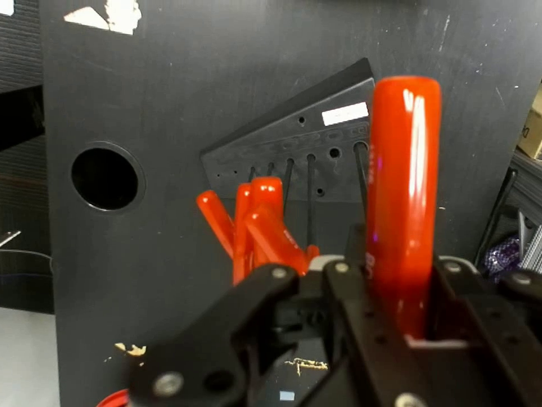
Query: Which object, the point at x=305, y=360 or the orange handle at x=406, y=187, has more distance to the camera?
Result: point at x=305, y=360
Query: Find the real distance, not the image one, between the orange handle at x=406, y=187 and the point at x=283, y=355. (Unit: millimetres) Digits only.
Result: 61
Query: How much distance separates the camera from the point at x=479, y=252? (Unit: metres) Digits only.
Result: 0.473
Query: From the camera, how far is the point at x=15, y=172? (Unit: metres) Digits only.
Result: 1.324
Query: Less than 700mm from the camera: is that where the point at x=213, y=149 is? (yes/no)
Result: Yes.
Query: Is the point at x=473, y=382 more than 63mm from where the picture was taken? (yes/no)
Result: Yes.
